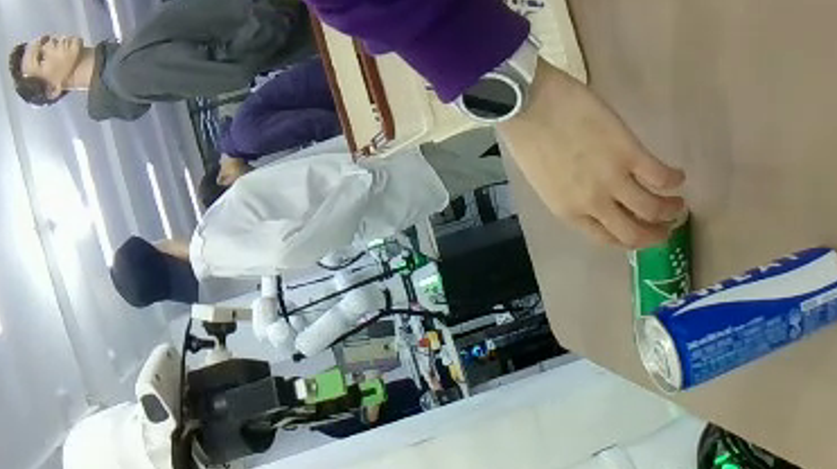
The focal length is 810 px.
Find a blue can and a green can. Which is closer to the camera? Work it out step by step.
Blue can: pixel (743, 319), depth ~ 46.0 cm
Green can: pixel (657, 267), depth ~ 66.4 cm
Depths: 46.0 < 66.4
Closer: blue can
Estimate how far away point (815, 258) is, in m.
0.480
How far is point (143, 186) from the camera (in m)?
5.448
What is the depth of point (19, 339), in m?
3.172
